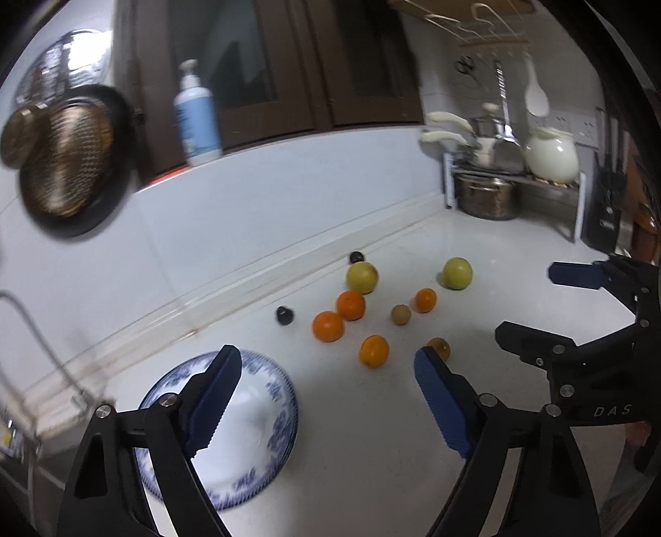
- Where along the depth axis is the point at (147, 222), counting from the camera, in inches?
= 11.8
- Are the camera and the point at (166, 309) separated by more than 26 inches? Reply YES or NO.
= NO
- Please determine whether the point at (317, 340) is closer to the camera than the point at (359, 184). Reply YES or NO.
= YES
- What's the camera's distance to the point at (520, 292), in inches?
= 12.2
- How far away does the point at (382, 449) sit from the point where this was shot, in inches?
= 7.2
- Need depth of the point at (347, 390) from the camera. Use inches.
= 9.7
- I want to know how far the point at (317, 340) is from the point at (166, 309). Use inches.
= 10.1
- Checking: how far is the point at (347, 390) from the point at (382, 449), in inches?
= 3.0
